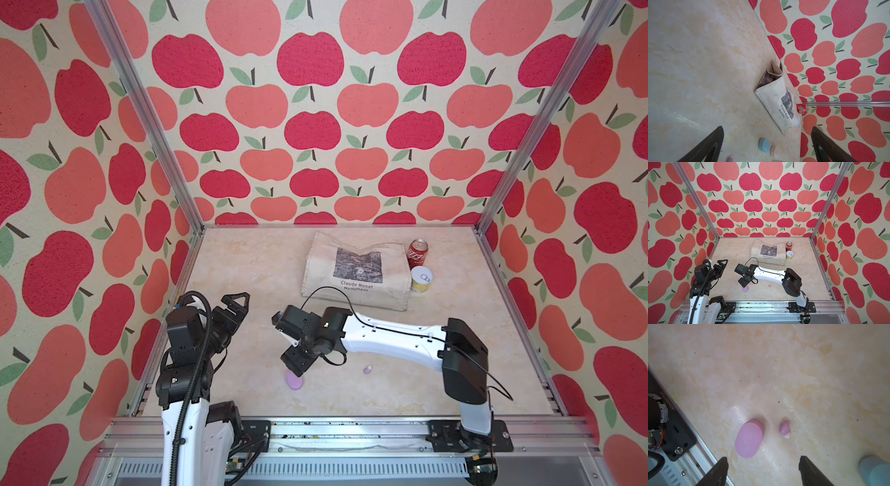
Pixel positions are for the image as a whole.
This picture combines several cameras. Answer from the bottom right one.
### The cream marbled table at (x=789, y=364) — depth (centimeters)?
Its depth is about 17.1 cm.

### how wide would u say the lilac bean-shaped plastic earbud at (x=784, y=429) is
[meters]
Roughly 0.018 m.

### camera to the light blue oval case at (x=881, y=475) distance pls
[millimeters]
144 mm, roughly.

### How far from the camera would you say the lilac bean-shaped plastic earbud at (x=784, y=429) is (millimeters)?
I'd estimate 168 mm.

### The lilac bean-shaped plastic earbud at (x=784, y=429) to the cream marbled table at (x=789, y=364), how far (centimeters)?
Looks like 10.2 cm.

